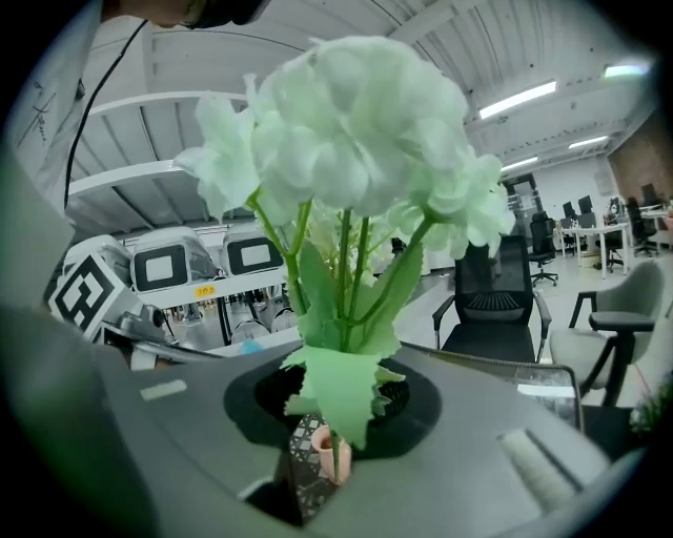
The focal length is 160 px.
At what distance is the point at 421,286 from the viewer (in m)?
2.653

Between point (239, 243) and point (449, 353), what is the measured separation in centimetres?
88.7

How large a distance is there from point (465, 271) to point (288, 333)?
1218mm

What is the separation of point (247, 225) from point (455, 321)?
2.246 m

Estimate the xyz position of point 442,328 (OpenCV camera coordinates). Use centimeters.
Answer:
(121.0, 73.8, 157.1)

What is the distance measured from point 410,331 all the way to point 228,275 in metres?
1.900

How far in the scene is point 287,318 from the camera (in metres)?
1.150

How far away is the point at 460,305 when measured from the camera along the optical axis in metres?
0.858

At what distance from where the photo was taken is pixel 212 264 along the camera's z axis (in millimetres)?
547

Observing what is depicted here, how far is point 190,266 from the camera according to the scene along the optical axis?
443 millimetres

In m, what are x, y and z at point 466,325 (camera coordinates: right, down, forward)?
(0.844, 0.398, 0.837)

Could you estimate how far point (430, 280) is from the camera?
2885 millimetres

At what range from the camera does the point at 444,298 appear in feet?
8.248

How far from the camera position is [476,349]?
0.599m

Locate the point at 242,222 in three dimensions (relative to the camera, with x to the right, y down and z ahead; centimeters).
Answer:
(-63.4, -28.3, 95.5)

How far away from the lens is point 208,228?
850 mm

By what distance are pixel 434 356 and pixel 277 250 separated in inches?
29.11
